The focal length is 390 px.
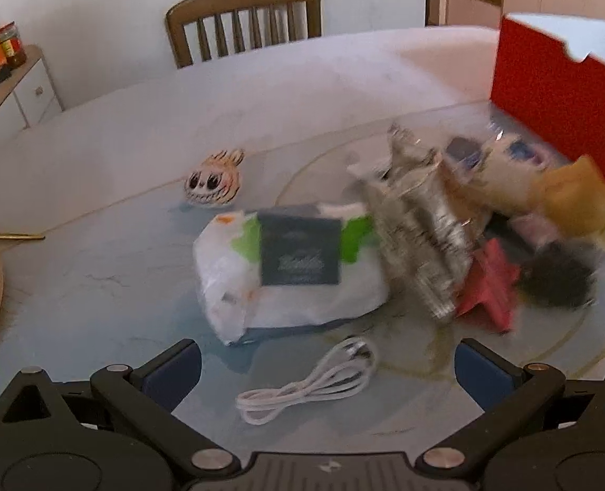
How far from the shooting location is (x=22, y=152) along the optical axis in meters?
0.448

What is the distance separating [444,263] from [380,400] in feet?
0.263

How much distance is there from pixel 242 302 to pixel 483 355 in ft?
0.439

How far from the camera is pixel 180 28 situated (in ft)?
3.236

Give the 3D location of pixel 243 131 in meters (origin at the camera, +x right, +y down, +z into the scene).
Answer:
(-0.061, -0.115, 0.386)

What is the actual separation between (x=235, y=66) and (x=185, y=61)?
2.213 feet

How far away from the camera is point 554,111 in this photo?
309 mm

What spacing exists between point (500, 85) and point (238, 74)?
335 mm

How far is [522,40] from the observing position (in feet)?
1.017

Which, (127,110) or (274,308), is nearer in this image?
(274,308)

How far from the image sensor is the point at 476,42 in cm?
54.7

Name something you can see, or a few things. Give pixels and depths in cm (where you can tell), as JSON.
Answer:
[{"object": "coiled white cable", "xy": [311, 384]}, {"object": "white wet-wipe pack", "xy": [279, 277], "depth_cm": 21.9}]

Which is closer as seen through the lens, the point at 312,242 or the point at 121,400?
the point at 121,400

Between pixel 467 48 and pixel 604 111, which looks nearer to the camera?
pixel 604 111

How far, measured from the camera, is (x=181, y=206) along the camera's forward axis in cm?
31.6

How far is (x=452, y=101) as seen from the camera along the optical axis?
0.399 m

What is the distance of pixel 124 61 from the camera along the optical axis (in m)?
1.020

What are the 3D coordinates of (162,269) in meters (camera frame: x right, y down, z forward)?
(-0.100, 0.017, 0.270)
